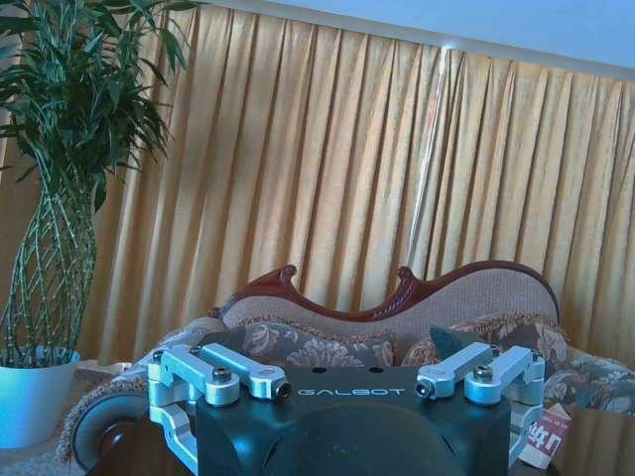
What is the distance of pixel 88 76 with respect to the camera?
1613mm

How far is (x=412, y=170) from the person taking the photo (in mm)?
2437

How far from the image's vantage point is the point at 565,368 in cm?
159.3

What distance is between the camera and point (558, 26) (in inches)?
75.68

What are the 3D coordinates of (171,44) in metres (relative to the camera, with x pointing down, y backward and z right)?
(-0.997, -1.935, -0.741)

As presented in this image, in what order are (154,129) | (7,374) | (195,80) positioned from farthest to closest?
(195,80)
(154,129)
(7,374)

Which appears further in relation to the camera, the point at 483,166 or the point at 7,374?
the point at 483,166

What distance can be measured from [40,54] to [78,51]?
0.17 meters

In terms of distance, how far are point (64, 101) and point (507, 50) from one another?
238.7cm

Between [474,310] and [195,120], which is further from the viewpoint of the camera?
[195,120]

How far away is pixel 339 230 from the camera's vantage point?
7.951 ft

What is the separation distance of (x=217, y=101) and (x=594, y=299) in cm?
270.8

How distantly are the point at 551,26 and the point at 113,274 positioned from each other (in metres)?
2.75

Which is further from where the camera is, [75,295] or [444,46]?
[444,46]

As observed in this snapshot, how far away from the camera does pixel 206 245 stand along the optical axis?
242.8 cm

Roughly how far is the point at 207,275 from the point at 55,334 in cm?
88.1

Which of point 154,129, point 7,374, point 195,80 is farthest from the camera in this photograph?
point 195,80

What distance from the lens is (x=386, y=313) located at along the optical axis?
190.6 cm

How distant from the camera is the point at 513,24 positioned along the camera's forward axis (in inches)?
77.69

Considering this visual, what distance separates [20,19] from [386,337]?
2.00 meters

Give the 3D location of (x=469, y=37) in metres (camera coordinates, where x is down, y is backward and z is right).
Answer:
(-1.149, -2.156, 0.836)

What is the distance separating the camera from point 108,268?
93.20 inches

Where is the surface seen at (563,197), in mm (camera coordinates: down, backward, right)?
(-295, -2505, 1574)
